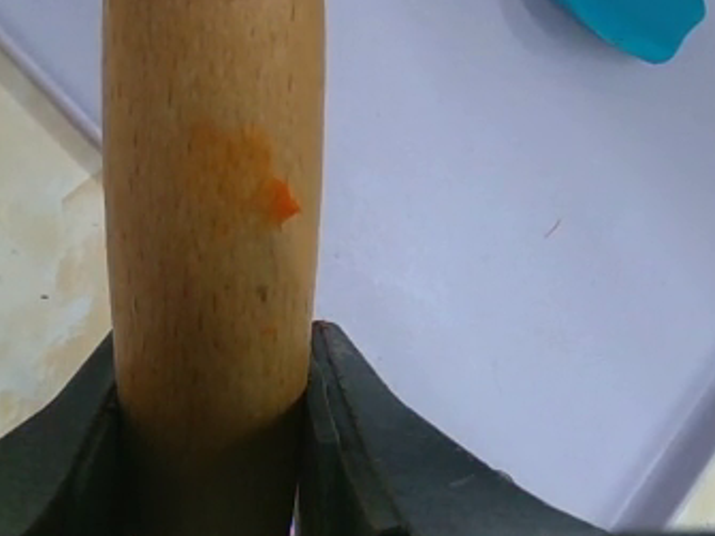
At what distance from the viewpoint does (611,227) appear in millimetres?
327

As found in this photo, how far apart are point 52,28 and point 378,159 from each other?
105 millimetres

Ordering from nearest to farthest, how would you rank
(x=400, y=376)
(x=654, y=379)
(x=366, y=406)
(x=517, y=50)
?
(x=366, y=406) < (x=400, y=376) < (x=517, y=50) < (x=654, y=379)

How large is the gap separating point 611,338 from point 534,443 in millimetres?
46

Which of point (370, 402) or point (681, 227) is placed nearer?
point (370, 402)

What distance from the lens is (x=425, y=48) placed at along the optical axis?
0.969ft

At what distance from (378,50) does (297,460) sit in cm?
19.5

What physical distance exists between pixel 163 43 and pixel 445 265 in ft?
0.716

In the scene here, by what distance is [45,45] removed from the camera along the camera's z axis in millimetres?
243

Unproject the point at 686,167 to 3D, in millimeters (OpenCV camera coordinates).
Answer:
(114, -36, 342)

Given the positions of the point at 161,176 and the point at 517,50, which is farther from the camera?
the point at 517,50

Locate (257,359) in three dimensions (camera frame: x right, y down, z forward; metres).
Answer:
(-0.011, 0.010, 0.103)

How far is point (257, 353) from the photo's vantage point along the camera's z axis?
103mm

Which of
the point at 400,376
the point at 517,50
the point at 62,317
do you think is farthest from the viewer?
the point at 517,50

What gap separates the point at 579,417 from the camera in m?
0.321

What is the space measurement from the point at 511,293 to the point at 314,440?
0.207 metres

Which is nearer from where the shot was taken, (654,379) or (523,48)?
(523,48)

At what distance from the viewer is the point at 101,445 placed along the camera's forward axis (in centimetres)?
9.7

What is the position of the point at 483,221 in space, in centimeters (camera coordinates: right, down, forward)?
(3.9, -1.5, 30.4)

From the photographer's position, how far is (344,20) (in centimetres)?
28.3

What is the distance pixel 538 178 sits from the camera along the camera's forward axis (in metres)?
0.314

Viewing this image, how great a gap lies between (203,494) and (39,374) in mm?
151

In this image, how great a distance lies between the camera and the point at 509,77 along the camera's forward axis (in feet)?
1.013
